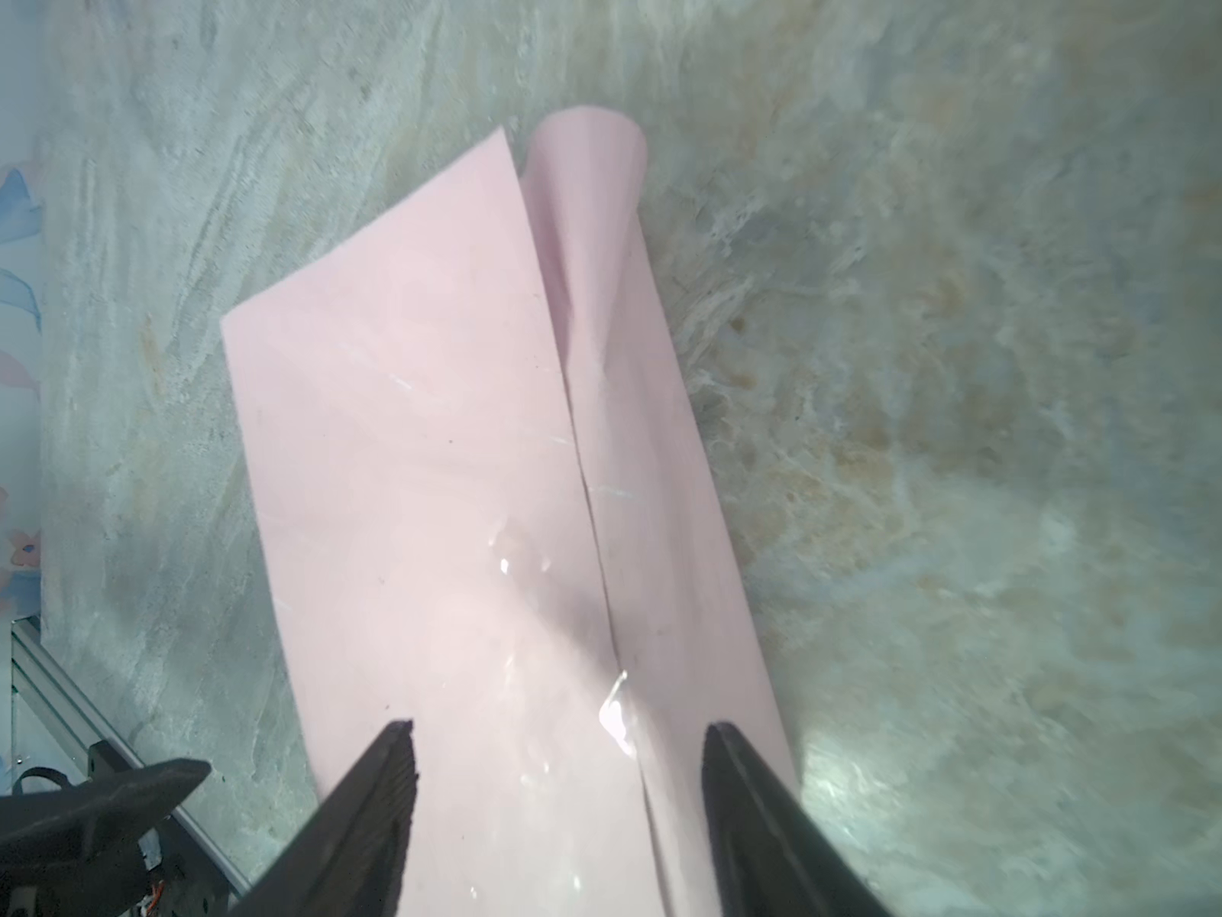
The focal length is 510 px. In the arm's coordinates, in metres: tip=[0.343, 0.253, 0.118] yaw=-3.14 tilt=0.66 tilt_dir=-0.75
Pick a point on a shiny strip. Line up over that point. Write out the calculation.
Shiny strip: at (618, 711)
Spot straight below the gripper: (601, 700)
Offset right in the image: about 0.003 m
Offset up in the image: about -0.002 m
Image right, in the arm's axes = (cos(yaw), sin(yaw)) = (cos(-3.14), sin(-3.14)) = (-1.000, -0.002)
Image up, in the arm's axes = (-sin(yaw), cos(yaw)) = (0.002, -1.000)
Move = offset right * image right + offset up * image up = 0.003 * (-1.000, -0.002) + (-0.002) * (0.002, -1.000) = (-0.003, 0.002) m
Goal = tip + move = (0.343, 0.253) + (-0.003, 0.002) = (0.340, 0.255) m
Length of the move = sqrt((-0.003)^2 + 0.002^2) = 0.004 m
Already lined up (within 0.02 m)? 0.004 < 0.02, so yes
